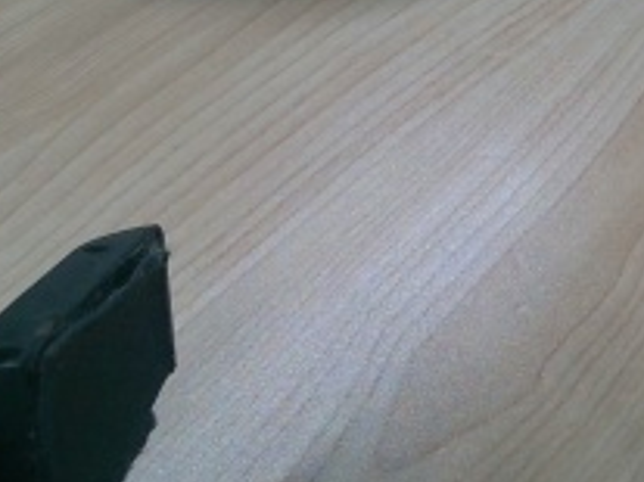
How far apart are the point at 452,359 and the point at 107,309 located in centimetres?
7.7

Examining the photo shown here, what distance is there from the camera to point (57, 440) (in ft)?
0.226

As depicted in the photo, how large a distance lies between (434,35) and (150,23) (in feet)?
0.294

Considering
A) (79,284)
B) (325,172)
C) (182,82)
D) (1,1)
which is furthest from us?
(1,1)

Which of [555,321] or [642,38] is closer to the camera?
[555,321]

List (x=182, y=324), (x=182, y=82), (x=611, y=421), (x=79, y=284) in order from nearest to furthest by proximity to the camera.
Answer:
(x=79, y=284), (x=611, y=421), (x=182, y=324), (x=182, y=82)

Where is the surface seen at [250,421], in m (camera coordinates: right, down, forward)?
(-0.014, 0.035, 0.132)

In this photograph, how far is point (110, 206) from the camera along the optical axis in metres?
0.170

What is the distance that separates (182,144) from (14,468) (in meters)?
0.123

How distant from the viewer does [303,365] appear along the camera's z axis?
0.451ft

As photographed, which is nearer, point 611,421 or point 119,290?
point 119,290

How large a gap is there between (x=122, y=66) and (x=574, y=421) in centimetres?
15.8

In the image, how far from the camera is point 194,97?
0.192 meters

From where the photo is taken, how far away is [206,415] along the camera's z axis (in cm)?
13.3

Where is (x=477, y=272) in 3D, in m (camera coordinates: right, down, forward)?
(0.034, 0.007, 0.147)

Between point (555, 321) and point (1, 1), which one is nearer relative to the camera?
point (555, 321)

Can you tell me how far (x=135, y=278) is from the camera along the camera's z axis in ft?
0.279

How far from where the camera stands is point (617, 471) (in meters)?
0.117

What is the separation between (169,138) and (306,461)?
0.317 ft

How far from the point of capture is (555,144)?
167 millimetres

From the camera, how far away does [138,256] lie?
88 millimetres

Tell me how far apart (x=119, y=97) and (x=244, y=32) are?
1.70 inches

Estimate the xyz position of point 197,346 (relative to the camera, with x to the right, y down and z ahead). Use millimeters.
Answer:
(-26, 22, 143)
